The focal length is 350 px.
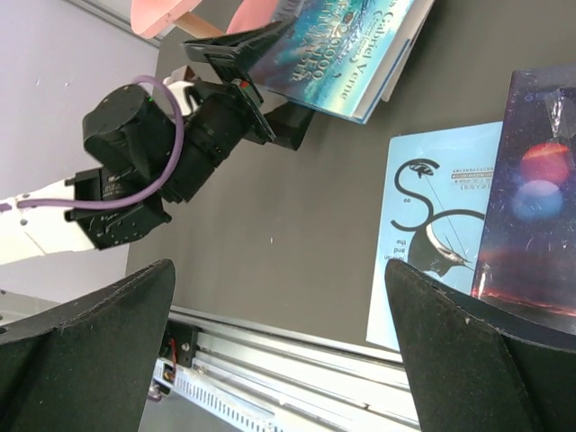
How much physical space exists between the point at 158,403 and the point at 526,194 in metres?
0.676

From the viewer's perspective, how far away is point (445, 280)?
0.313 meters

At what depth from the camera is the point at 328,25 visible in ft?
1.275

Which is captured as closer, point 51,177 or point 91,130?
point 91,130

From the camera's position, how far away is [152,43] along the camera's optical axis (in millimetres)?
998

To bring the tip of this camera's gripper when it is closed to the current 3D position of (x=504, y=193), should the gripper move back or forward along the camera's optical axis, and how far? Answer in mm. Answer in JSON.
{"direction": "forward", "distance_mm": 122}

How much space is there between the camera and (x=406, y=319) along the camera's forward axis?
0.124 meters

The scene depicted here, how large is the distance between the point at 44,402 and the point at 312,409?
387 millimetres

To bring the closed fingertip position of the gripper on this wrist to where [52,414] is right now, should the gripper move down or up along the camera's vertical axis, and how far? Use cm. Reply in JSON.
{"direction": "down", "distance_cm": 2.0}

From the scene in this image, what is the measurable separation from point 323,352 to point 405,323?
30.6 centimetres

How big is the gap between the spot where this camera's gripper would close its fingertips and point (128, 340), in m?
0.065

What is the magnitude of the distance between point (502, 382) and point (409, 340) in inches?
2.06

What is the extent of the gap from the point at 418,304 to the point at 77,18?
42.72 inches

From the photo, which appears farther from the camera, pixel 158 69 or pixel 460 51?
pixel 158 69

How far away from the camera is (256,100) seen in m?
0.350

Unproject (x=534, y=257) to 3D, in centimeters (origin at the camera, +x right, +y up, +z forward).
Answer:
(17.7, -2.8, 25.1)

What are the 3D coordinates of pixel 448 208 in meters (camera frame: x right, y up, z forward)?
(0.147, 0.010, 0.321)

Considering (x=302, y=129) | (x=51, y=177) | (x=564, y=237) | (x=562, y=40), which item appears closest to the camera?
(x=564, y=237)

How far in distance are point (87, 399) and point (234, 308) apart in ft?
1.542

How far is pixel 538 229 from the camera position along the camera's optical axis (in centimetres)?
25.2

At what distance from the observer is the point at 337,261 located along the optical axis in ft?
1.366

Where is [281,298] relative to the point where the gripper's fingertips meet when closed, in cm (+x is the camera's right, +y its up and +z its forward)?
(-0.5, -8.6, 32.4)

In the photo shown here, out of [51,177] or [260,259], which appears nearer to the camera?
[260,259]

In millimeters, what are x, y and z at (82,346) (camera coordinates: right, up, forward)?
(-48, -30, 81)

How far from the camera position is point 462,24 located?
1.158ft

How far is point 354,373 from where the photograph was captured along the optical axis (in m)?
0.374

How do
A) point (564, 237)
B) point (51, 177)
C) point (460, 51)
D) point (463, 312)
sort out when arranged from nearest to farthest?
1. point (463, 312)
2. point (564, 237)
3. point (460, 51)
4. point (51, 177)
